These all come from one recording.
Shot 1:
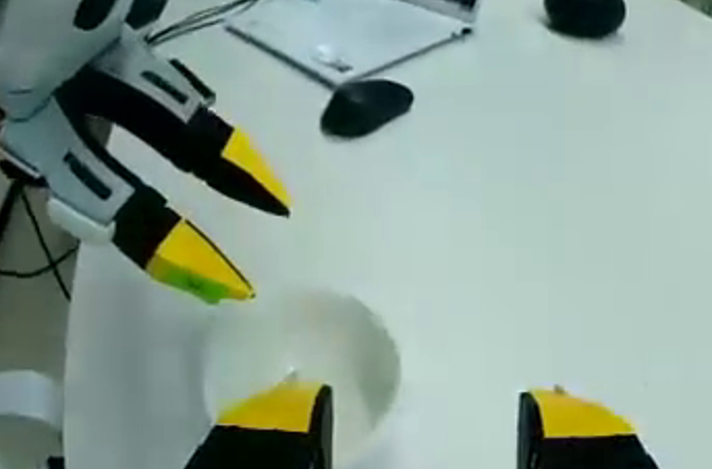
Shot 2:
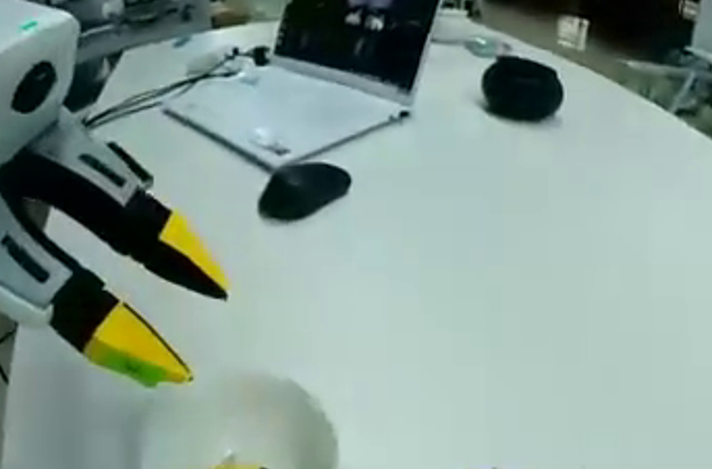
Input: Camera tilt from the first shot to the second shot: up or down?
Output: up
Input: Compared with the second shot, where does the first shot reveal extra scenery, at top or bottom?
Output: bottom
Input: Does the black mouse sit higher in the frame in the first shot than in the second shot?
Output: yes
